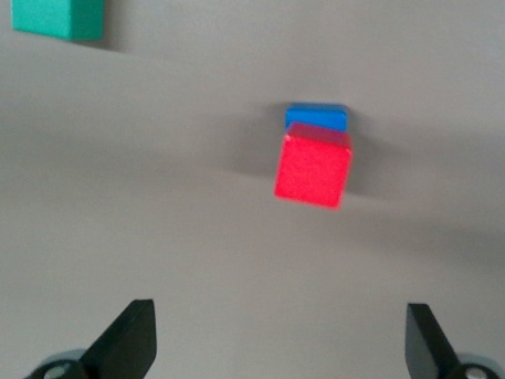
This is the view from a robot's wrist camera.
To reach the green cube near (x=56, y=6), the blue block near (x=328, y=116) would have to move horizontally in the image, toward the left.
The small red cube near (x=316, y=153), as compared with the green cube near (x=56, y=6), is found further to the right in the image.
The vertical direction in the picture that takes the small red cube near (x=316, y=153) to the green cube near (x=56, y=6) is up.
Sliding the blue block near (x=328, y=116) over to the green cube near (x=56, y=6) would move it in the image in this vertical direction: up.
